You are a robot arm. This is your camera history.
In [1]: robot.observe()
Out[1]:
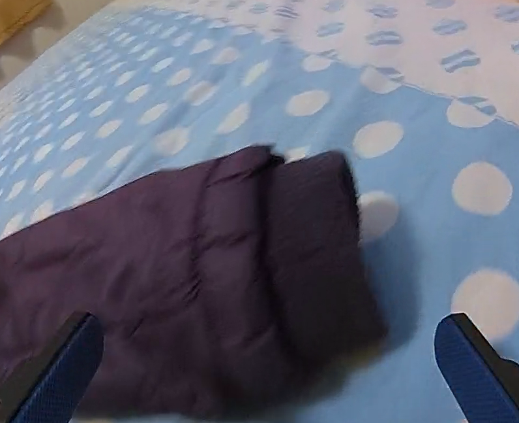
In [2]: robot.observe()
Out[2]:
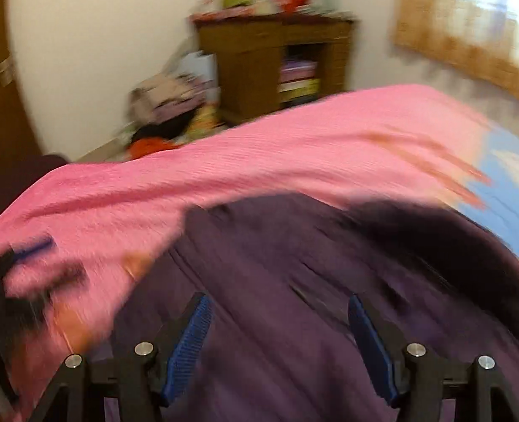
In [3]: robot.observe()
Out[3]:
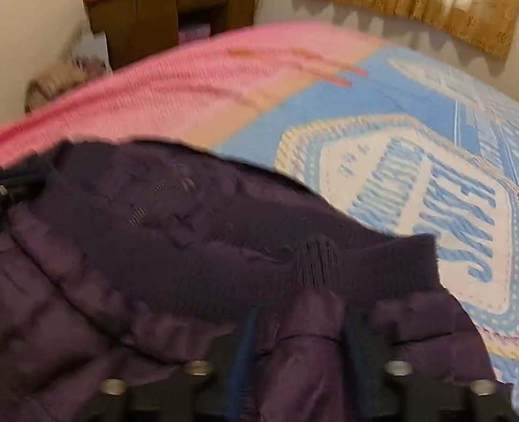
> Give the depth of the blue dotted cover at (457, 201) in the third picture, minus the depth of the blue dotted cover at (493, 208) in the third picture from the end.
9.5cm.
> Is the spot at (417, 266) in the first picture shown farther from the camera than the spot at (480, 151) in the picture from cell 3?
No.
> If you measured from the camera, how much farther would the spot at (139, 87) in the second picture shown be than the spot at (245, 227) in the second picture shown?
105.1cm.
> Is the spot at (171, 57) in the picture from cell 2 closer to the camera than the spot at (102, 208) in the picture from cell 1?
No.
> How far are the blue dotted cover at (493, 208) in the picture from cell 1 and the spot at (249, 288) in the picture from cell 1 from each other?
11.8cm.
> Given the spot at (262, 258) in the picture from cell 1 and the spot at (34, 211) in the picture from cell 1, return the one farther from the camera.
The spot at (34, 211) in the picture from cell 1.
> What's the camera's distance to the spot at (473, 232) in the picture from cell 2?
17.5cm.
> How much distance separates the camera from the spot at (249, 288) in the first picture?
14.1cm.
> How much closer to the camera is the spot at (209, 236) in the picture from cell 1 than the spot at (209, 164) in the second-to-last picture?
19.9cm.
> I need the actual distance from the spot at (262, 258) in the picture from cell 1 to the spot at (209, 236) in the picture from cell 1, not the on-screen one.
2.4cm.
